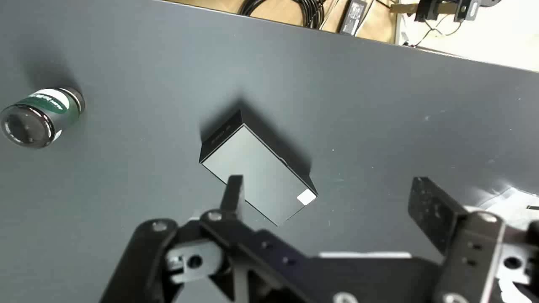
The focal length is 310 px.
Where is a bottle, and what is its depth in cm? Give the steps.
Location: (46, 113)
Edges: (7, 137), (82, 96)
Size in pixels = sqrt((82 - 7)^2 + (137 - 96)^2) = 85 px
Actual size: about 12.2 cm
Distance = focal length * actual size / size in pixels = 310 * 12.2 / 85 = 44.5 cm
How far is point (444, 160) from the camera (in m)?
0.670
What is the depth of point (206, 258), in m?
0.115
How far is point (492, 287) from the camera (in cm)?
7.8
